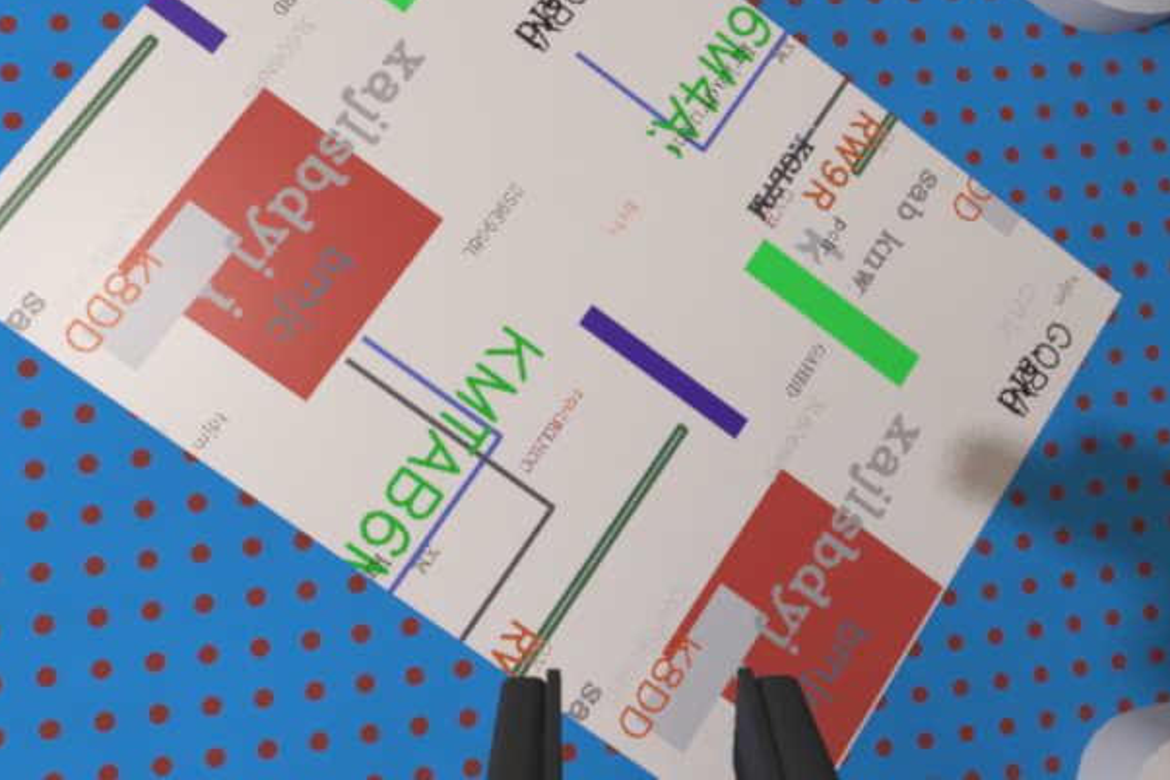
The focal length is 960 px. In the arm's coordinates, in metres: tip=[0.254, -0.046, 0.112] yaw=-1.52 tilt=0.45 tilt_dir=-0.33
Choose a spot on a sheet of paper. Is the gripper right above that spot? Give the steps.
Sheet of paper: pixel (542, 288)
Going straight down, the gripper lands at: (509, 536)
Gap right in the image ≈ 0.011 m
Gap up in the image ≈ 0.073 m
Image right, in the arm's axes = (cos(yaw), sin(yaw)) = (cos(-1.52), sin(-1.52)) = (0.051, -0.999)
Image up, in the arm's axes = (-sin(yaw), cos(yaw)) = (0.999, 0.051)
Move = gap right × image right + gap up × image up = 0.011 × (0.051, -0.999) + 0.073 × (0.999, 0.051) = (0.073, -0.007) m
Target = tip + move = (0.254, -0.046) + (0.073, -0.007) = (0.327, -0.053) m
Distance to move = √(0.073² + (-0.007)²) = 0.073 m
Lined up (within 0.02 m)? 0.073 ≥ 0.02, so no
